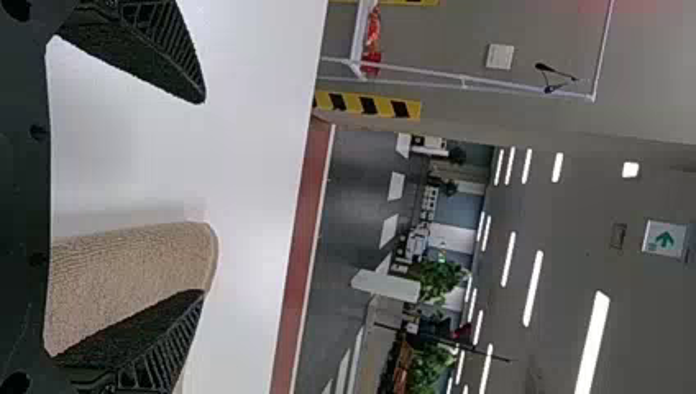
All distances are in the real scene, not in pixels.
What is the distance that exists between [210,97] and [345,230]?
3840mm

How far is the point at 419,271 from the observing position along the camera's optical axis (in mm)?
8915

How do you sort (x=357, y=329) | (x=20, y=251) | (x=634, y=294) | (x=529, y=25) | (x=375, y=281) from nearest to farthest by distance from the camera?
1. (x=20, y=251)
2. (x=529, y=25)
3. (x=634, y=294)
4. (x=375, y=281)
5. (x=357, y=329)

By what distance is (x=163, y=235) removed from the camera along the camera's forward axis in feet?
0.882

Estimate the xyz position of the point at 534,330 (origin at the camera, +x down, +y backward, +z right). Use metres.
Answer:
(2.056, -5.359, 2.828)

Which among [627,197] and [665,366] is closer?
[665,366]

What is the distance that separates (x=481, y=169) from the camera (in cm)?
1329.5

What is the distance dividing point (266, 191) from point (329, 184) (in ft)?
9.425

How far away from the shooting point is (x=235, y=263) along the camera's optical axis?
40.1 centimetres

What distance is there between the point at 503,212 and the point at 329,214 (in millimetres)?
7630

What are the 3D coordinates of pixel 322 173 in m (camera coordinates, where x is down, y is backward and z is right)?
(-0.189, -3.009, -0.216)

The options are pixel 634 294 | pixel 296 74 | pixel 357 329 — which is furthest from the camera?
pixel 357 329

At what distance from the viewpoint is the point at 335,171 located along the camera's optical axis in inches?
135.92

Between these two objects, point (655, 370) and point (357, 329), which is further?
point (357, 329)

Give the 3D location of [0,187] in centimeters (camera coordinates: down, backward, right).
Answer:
(-0.2, -9.0, -8.9)

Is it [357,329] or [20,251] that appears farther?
[357,329]

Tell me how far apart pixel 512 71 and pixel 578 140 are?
0.537 m

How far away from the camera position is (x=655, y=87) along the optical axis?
1.654m

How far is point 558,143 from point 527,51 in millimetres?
624

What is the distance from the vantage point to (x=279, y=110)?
17.19 inches

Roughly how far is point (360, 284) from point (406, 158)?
3.985 metres

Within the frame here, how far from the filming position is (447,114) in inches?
75.92

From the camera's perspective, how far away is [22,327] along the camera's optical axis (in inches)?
3.80
